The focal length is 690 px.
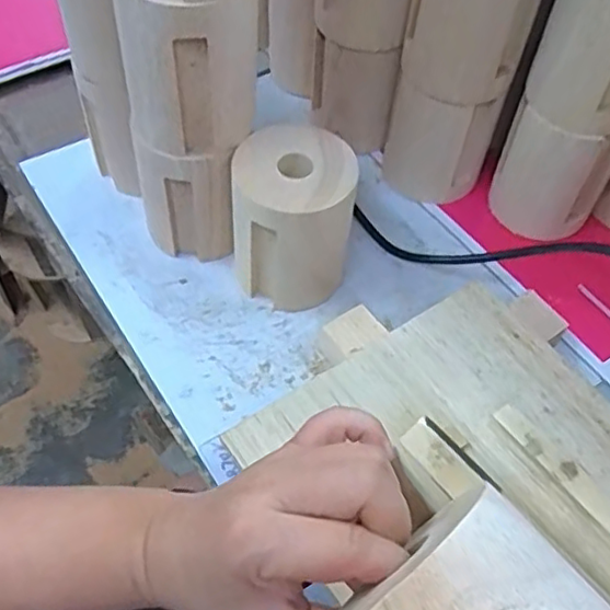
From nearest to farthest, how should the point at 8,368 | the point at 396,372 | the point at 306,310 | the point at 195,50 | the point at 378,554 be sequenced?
the point at 378,554 < the point at 195,50 < the point at 396,372 < the point at 306,310 < the point at 8,368

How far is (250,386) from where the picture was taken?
0.459 metres

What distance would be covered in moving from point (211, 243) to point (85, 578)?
286 mm

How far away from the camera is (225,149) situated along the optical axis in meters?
0.447

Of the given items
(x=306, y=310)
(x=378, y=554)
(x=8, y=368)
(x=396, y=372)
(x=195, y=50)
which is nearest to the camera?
(x=378, y=554)

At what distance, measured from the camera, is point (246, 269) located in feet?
1.629

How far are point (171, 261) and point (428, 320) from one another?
196 millimetres

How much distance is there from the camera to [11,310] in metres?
1.324

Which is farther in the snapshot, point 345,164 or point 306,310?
point 306,310

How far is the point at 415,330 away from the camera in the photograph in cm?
45.7

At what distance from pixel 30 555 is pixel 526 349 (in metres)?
0.321

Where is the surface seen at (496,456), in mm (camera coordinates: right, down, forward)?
(113, 89, 401)

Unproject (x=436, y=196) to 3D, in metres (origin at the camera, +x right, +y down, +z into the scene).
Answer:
(0.106, -0.087, 0.564)

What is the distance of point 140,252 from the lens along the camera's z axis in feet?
1.714

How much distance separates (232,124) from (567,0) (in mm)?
219

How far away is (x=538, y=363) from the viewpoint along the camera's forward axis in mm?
444

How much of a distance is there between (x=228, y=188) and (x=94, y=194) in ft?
0.490

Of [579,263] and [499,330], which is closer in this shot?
[499,330]

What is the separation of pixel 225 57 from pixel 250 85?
2.9 cm

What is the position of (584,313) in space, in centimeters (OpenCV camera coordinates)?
(20.3, 0.7, 50.4)

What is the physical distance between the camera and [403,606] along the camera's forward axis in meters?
0.199

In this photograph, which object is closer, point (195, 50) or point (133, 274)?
point (195, 50)

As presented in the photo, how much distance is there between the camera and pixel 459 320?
463 millimetres
